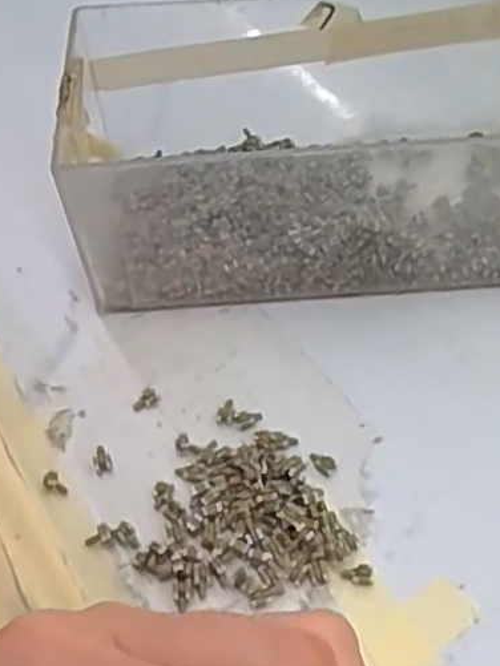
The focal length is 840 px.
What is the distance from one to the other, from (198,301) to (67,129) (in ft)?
0.246

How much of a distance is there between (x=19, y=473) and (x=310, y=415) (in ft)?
0.305

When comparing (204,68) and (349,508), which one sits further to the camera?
(204,68)

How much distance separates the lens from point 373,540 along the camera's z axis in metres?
0.251

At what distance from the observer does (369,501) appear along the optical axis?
0.848ft

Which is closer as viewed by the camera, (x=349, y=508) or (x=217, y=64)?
(x=349, y=508)

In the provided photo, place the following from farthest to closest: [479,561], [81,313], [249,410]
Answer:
[81,313] → [249,410] → [479,561]

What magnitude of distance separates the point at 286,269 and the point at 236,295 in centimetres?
2.1

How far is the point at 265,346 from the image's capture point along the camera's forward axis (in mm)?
295

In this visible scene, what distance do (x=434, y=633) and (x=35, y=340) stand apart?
162mm

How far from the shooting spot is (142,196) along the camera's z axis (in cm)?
32.8

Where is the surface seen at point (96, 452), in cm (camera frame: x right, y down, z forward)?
(-4.8, 3.8, 27.0)

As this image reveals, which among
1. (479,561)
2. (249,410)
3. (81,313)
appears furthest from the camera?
(81,313)

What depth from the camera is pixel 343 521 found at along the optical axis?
0.253m

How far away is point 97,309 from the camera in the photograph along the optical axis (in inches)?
11.94

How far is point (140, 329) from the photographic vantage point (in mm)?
302

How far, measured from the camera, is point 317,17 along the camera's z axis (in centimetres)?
30.4

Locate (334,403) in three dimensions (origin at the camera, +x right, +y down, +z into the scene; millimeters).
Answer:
(28, 23, 279)

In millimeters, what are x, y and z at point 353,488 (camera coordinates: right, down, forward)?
(32, 47, 261)

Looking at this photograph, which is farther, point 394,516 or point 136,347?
point 136,347

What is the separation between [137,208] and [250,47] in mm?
75

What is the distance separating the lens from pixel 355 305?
1.004 ft

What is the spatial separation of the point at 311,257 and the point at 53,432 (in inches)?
4.06
